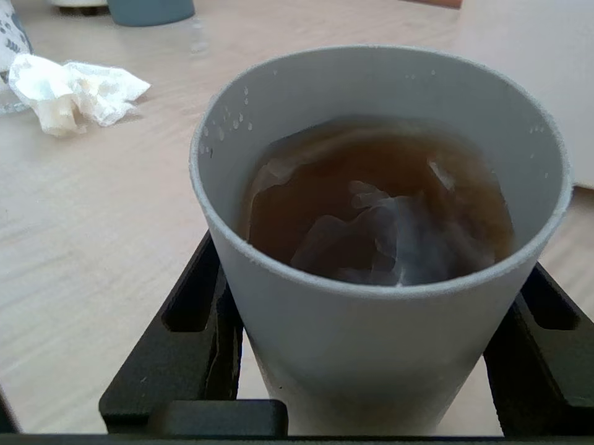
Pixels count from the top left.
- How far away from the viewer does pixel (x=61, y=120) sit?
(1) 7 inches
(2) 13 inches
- (2)
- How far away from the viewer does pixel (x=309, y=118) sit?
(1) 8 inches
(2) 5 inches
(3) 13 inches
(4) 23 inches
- (2)
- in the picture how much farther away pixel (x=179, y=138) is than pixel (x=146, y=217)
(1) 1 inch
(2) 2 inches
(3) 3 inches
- (3)
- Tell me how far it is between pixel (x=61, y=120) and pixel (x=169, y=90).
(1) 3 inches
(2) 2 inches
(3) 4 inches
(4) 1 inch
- (3)
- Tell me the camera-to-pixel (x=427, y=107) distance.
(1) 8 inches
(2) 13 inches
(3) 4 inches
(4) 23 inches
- (3)
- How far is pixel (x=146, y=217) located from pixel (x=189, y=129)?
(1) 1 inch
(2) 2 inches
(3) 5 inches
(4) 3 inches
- (3)
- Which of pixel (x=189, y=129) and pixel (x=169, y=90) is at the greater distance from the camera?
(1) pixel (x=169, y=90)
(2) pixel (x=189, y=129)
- (1)
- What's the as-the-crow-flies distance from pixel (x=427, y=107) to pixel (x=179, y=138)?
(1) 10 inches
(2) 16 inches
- (1)
